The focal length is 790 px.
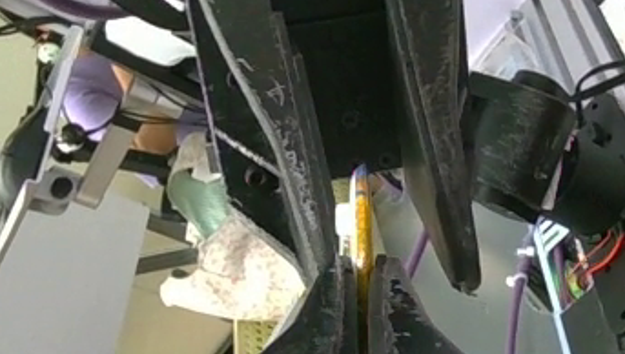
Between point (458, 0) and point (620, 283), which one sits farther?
point (620, 283)

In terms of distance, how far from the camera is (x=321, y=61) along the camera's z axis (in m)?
0.224

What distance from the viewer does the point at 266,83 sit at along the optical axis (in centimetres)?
19.1

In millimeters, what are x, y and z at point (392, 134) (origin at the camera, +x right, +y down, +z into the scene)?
(25, -13, 238)

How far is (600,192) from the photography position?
0.517 meters

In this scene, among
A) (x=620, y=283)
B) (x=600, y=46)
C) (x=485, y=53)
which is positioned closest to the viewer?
(x=620, y=283)

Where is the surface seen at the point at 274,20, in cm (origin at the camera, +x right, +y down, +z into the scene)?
(-0.9, -3.8, 19.5)

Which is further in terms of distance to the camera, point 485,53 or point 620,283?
point 485,53

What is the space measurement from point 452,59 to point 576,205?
361 millimetres

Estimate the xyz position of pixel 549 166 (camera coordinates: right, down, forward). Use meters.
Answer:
(0.149, -0.006, 0.485)

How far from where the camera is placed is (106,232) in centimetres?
269.0

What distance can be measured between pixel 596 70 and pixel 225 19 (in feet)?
1.576

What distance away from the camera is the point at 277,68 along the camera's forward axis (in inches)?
7.54

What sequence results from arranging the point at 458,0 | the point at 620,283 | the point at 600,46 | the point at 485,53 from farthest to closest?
the point at 485,53 → the point at 600,46 → the point at 620,283 → the point at 458,0

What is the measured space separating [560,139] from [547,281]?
5.93 inches

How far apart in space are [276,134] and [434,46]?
0.044m

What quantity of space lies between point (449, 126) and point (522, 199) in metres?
0.325

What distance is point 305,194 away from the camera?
181 millimetres

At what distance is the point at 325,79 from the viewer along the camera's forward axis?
0.746ft

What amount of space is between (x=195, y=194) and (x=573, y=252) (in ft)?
1.814

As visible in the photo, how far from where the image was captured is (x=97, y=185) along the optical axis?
37.06 inches

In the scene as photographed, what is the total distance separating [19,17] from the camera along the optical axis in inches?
31.80
